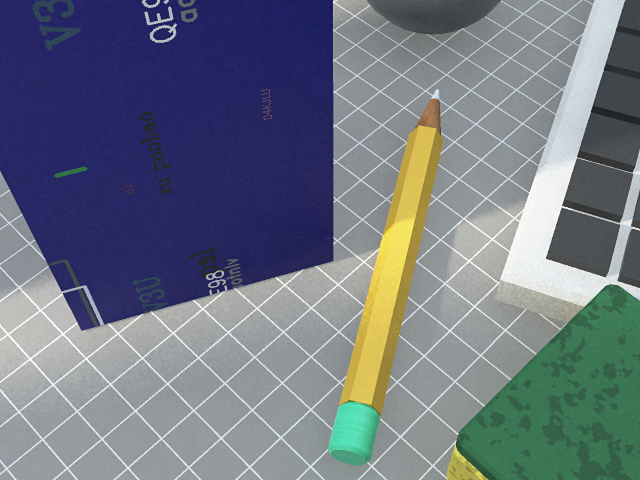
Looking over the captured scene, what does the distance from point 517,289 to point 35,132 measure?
12.8cm

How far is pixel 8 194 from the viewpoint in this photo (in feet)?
0.850

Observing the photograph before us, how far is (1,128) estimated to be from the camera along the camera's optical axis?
0.166 m

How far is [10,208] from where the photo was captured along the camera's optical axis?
0.256 m

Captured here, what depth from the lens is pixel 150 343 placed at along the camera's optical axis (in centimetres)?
22.9

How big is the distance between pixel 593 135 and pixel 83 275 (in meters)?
0.148

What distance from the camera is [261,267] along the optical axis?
23.3 cm

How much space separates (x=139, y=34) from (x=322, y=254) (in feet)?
0.317

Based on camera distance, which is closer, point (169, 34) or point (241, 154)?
point (169, 34)

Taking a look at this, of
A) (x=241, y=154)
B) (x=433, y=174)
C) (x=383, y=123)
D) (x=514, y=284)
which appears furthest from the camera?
(x=383, y=123)

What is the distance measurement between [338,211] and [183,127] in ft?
0.268

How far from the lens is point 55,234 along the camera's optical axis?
0.196 meters

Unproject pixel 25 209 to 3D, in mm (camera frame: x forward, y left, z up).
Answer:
(186, 65, 7)

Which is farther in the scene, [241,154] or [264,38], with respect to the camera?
[241,154]

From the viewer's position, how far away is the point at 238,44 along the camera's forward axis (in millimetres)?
168

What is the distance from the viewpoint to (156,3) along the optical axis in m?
0.154

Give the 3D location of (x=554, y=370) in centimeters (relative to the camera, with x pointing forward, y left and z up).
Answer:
(19.3, -5.4, -3.0)

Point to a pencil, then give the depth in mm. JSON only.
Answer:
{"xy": [387, 295], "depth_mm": 225}
